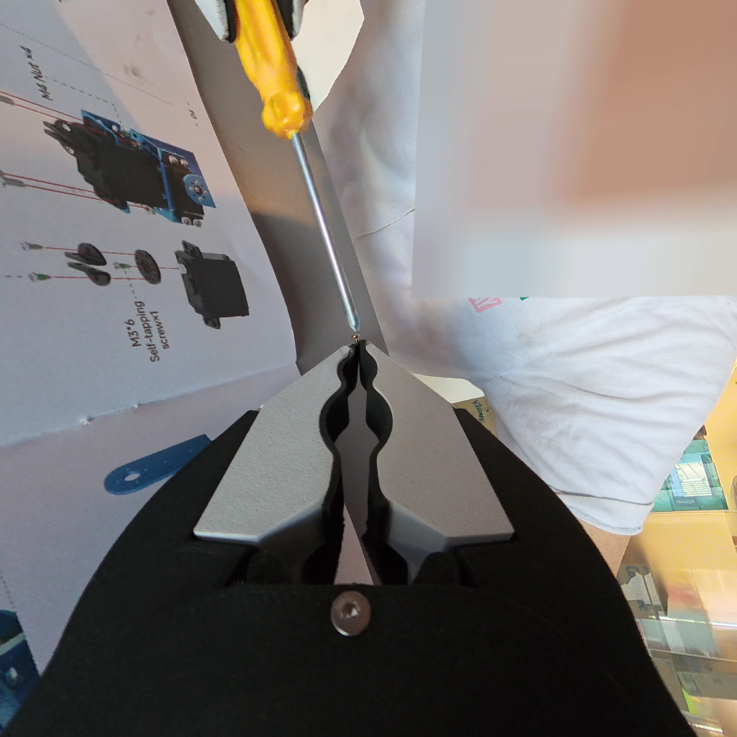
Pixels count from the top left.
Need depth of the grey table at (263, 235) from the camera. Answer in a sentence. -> The z-distance from the camera to the grey table at (263, 235) is 15.1 cm.
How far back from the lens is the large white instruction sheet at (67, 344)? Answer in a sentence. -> The depth of the large white instruction sheet at (67, 344) is 7.8 cm.
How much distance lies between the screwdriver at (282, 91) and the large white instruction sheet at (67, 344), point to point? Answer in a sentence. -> The large white instruction sheet at (67, 344) lies at a distance from the screwdriver at (282, 91) of about 10.1 cm.
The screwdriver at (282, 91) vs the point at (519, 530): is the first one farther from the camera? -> yes
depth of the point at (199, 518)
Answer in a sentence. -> The range from the camera to the point at (199, 518) is 6.6 cm.
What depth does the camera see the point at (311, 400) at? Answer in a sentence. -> Relative to the camera, the point at (311, 400) sits at a depth of 10.0 cm.
